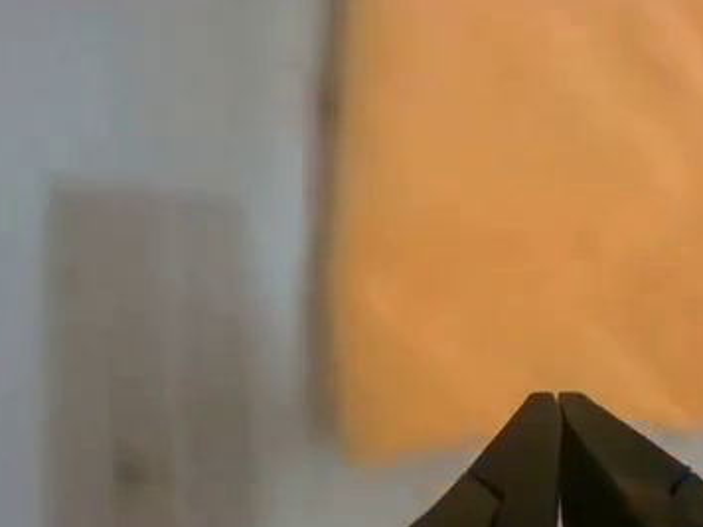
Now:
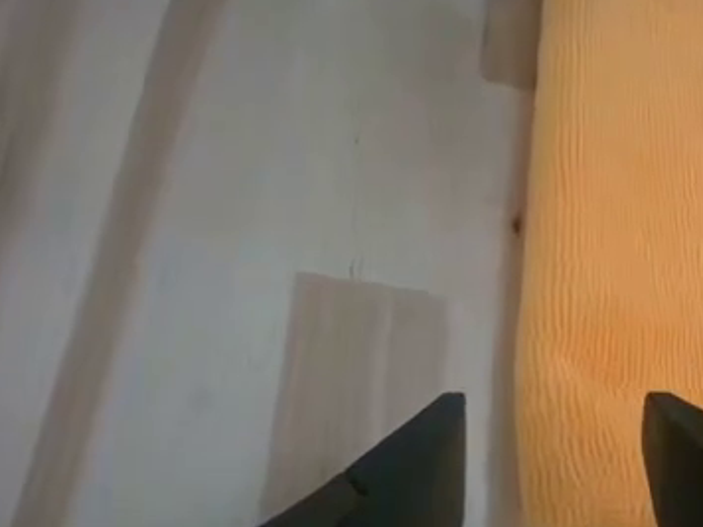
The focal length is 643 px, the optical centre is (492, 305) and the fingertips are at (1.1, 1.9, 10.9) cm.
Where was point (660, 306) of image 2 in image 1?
[487, 212]
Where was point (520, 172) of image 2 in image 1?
[331, 40]
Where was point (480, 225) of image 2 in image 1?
[282, 100]
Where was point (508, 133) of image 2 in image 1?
out of view
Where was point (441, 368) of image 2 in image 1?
[242, 264]
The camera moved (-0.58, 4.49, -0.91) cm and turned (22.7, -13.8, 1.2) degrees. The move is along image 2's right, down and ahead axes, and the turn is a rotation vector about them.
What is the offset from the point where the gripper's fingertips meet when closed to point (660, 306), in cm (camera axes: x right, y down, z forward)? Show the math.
Same point in image 1: (487, 212)
Lens distortion: small
Corrected for the turn = (487, 212) rotated by (-22.7, 13.8, -1.2) degrees = (649, 472)
Shift in y = 472 - 306 = 166 px
Pixels from centre = 472 - 305 = 167 px
Depth = (focal length · move down - pixels from centre · move ahead) / shift = (643 · 4.49 - 167 · (-0.91)) / 166 = (2887.07 - (-151.97)) / 166 = 3039.04 / 166 = 18.3 cm
Right of the camera = (x - centre x) · depth / focal length = (660 - 492) · 18.3 / 643 = 4.8 cm
Down from the camera = (y - centre y) · depth / focal length = (306 - 305) · 18.3 / 643 = 0.0 cm
From the fingertips = (right, down, depth) - fingertips = (4.8, 0.0, 18.3) - (1.1, 1.9, 10.9) = (3.7, -1.9, 7.4) cm
Is that point where the fingertips would close? no
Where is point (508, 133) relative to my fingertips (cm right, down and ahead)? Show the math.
Same point in image 1: out of view, so can't triangulate
Depth ≈ 19.2 cm
Right of the camera = (x - centre x) · depth / focal length = (508 - 492) · 19.2 / 643 = 0.5 cm
Down from the camera = (y - centre y) · depth / focal length = (133 - 305) · 19.2 / 643 = -5.1 cm
From the fingertips = (right, down, depth) - fingertips = (0.5, -5.1, 19.2) - (1.1, 1.9, 10.9) = (-0.6, -7.0, 8.3) cm
Is that point where the fingertips would close? no
